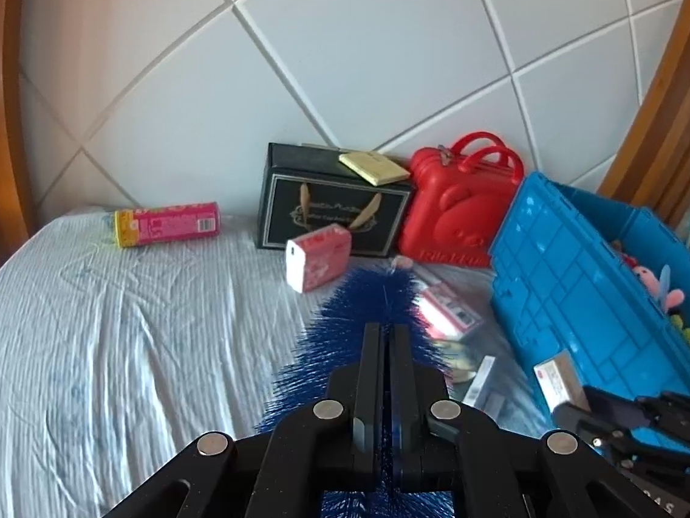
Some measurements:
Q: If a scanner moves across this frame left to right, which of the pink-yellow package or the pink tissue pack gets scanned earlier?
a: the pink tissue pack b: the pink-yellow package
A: b
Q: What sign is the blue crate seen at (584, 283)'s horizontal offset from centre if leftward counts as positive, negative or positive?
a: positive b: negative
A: b
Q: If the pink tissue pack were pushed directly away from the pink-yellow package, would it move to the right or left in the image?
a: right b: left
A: a
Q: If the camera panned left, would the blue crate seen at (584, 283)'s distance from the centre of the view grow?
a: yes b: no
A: a
